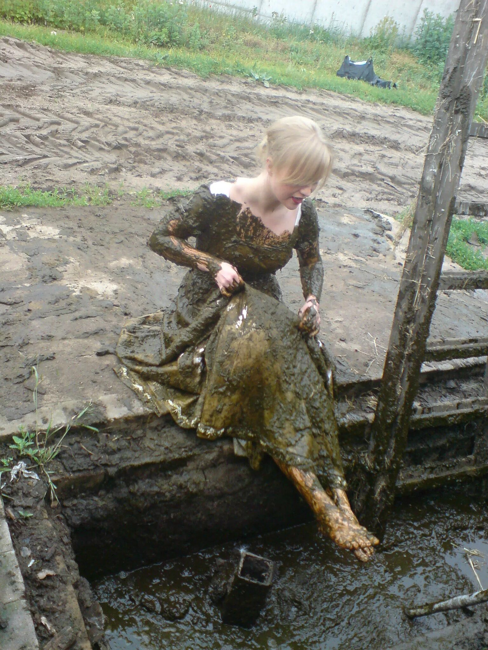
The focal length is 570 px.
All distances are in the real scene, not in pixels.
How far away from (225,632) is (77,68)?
27.1 ft

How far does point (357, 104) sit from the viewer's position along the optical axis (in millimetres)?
11164

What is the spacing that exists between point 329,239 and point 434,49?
39.3 ft

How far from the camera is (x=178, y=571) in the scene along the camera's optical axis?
3189 millimetres

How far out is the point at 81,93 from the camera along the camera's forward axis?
8.09 meters

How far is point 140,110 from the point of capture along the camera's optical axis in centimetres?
818

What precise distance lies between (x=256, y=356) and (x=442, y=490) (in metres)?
2.03

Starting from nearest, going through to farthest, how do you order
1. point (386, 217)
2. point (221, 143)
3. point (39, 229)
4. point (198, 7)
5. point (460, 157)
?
point (460, 157)
point (39, 229)
point (386, 217)
point (221, 143)
point (198, 7)

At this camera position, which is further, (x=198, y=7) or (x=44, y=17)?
(x=198, y=7)

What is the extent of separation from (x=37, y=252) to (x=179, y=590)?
278cm

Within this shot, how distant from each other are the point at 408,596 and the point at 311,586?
557 mm

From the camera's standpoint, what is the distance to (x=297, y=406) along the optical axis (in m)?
2.80

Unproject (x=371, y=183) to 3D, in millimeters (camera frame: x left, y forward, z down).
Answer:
(-1871, 8383, -2076)

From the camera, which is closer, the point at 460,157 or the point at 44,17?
the point at 460,157

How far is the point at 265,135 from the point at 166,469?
68.8 inches

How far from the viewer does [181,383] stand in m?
2.98

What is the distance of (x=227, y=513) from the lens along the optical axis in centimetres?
319

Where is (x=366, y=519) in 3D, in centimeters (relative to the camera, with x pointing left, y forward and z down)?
(-73, 340, 116)

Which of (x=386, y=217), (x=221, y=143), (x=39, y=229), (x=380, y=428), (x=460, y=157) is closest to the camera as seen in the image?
(x=460, y=157)

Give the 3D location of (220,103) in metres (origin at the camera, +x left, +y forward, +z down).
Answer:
(0.39, 9.20, -3.58)

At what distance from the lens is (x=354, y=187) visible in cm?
810

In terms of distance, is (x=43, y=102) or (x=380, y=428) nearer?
(x=380, y=428)

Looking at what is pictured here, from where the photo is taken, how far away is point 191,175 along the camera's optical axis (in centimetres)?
713
